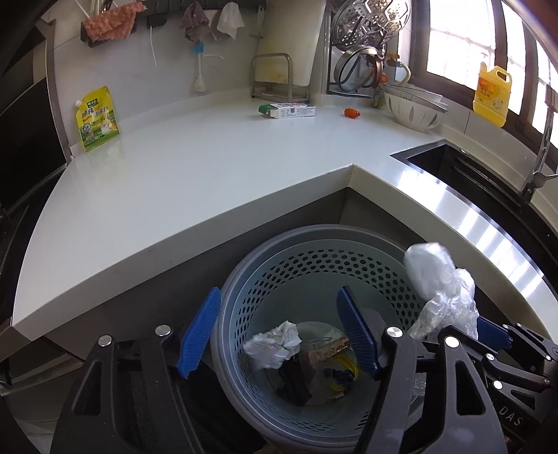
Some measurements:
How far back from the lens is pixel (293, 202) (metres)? Looks like 0.240 metres.
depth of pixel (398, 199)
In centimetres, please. Depth: 23.1 centimetres.
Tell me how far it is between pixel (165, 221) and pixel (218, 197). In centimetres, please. approx 5.7 centimetres
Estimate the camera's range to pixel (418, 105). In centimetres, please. It's roughly 39.9 centimetres from the lens.
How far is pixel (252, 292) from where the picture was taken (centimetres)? I'd estimate 25.8 centimetres.
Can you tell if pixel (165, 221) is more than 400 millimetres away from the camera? no
